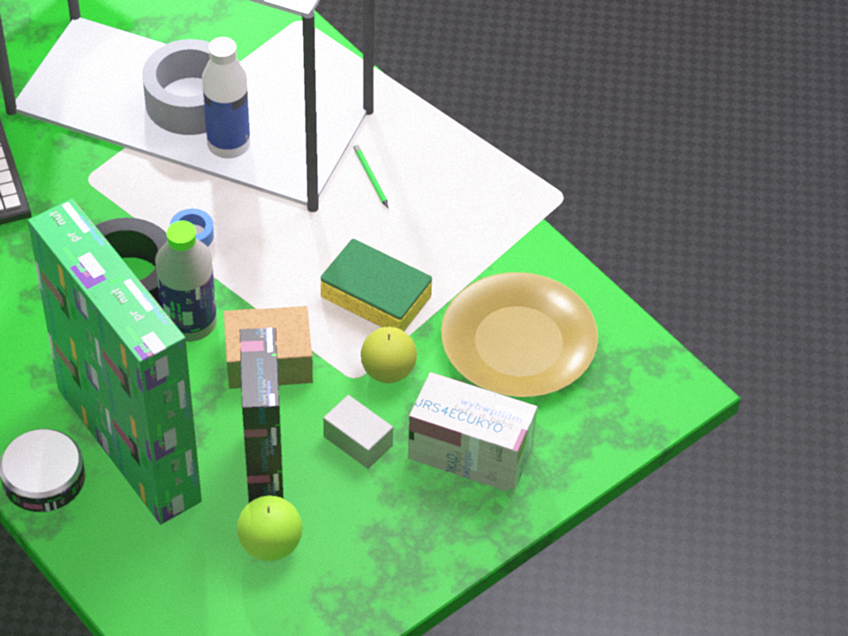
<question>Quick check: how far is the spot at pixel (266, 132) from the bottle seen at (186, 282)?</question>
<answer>1 foot.</answer>
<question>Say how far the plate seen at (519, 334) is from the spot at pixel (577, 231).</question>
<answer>3 feet.</answer>
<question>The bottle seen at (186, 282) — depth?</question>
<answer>8 feet.</answer>
